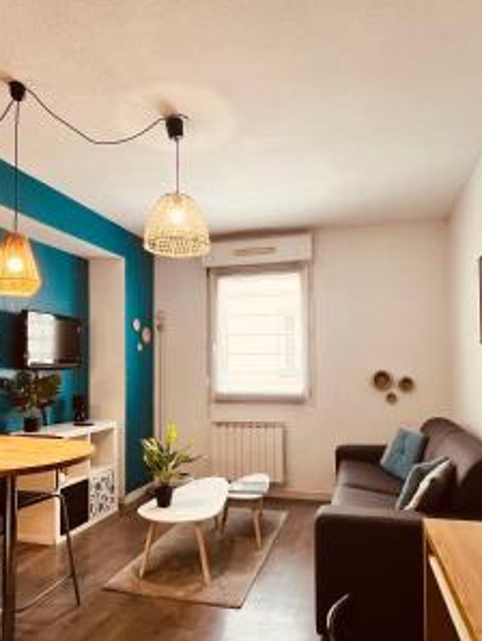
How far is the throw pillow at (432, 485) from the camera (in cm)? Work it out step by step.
Edges: (449, 458), (418, 511)
Actual size ≈ 29.9 cm
Apparent size = √((449 − 418)² + (511 − 458)²) = 61 px
Focal length ≈ 460 px
Distance = focal length × actual size ÷ apparent size = 460 × 29.9 ÷ 61 = 225.5 cm
